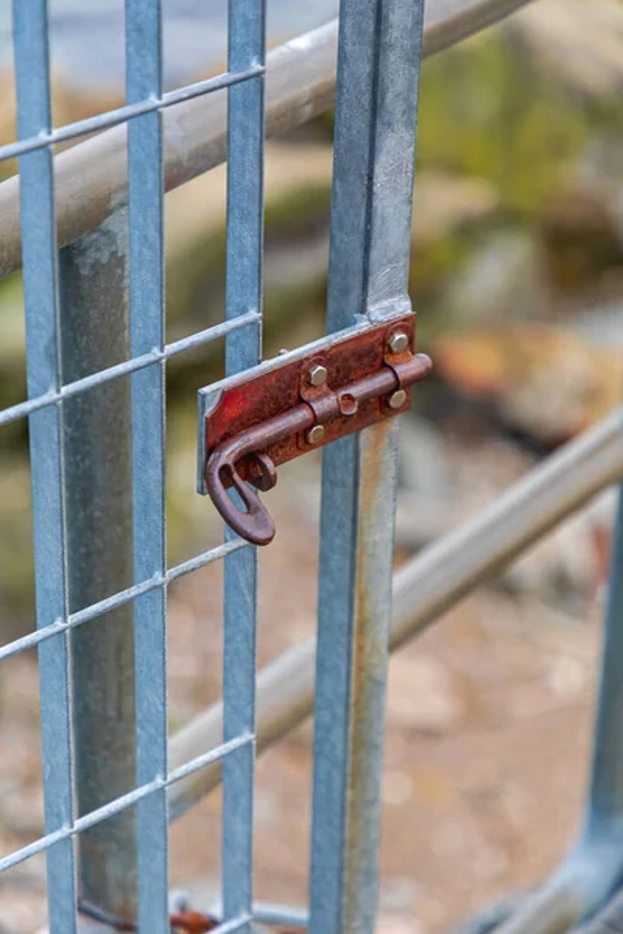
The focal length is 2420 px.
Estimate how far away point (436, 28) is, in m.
1.517
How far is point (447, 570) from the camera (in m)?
1.605
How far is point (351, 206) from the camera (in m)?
1.409
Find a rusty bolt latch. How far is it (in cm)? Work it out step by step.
Location: (302, 416)
Edge pixels: (206, 489), (411, 333)
Apparent span = √((411 − 206)² + (489 − 333)²) = 258 px
Real span ≈ 15.0 cm
Distance = focal length × real span / apparent span = 2420 × 15.0 / 258 = 140.7 cm
